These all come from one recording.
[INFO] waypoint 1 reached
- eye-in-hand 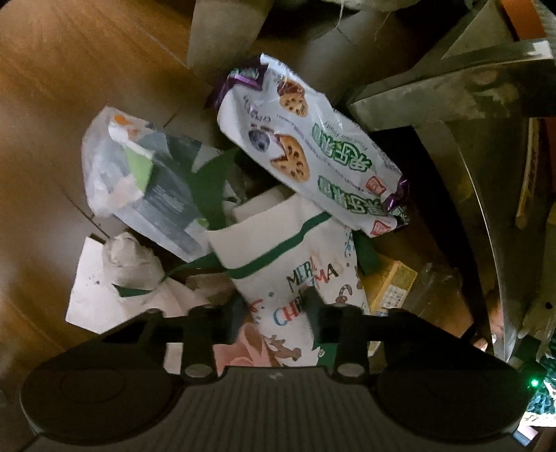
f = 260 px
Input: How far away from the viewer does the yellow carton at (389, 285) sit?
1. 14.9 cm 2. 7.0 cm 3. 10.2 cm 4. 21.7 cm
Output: 4. 21.7 cm
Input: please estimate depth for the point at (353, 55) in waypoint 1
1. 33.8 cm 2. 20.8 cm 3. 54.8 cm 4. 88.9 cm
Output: 2. 20.8 cm
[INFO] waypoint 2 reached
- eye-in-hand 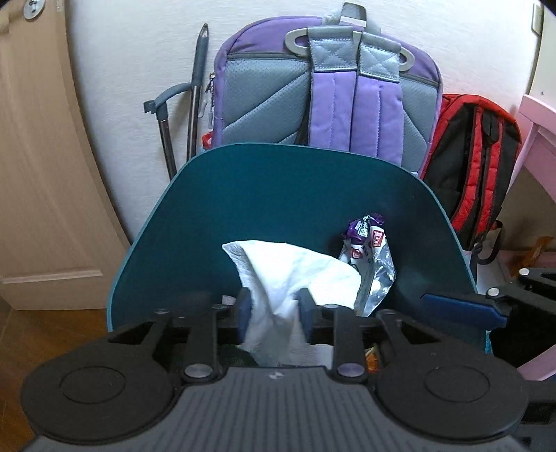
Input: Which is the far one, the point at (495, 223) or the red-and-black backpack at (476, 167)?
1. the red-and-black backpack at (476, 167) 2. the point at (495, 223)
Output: 2. the point at (495, 223)
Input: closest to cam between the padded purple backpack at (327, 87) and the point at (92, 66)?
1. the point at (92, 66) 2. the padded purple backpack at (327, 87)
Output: 2. the padded purple backpack at (327, 87)
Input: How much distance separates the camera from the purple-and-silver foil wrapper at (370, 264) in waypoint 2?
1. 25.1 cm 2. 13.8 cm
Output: 1. 25.1 cm
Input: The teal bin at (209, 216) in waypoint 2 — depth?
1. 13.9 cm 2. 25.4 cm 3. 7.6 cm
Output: 2. 25.4 cm
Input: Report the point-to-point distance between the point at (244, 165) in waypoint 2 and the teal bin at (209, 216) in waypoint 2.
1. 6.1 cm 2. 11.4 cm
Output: 1. 6.1 cm
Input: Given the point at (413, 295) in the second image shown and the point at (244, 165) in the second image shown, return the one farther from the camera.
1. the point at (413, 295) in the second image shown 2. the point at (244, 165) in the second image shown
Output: 2. the point at (244, 165) in the second image shown
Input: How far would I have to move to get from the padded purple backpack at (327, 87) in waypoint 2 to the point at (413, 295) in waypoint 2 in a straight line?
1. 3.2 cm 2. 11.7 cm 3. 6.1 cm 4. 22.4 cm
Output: 4. 22.4 cm
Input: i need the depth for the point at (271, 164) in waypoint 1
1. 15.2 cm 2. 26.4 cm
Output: 1. 15.2 cm
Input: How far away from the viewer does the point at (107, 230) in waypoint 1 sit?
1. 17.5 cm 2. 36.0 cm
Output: 1. 17.5 cm
